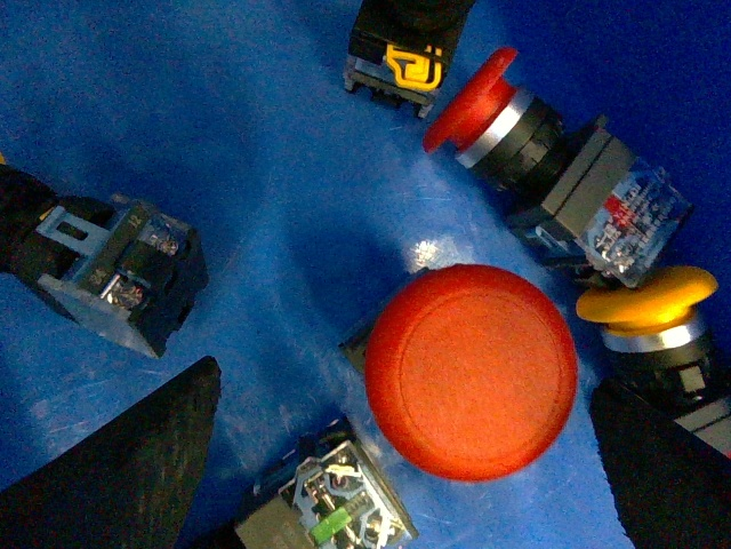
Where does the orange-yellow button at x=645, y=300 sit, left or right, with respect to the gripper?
That's right.
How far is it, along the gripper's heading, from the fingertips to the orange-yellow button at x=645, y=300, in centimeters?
About 3.0 cm, forward only.
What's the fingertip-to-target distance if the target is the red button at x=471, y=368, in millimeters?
It measures 27 mm.
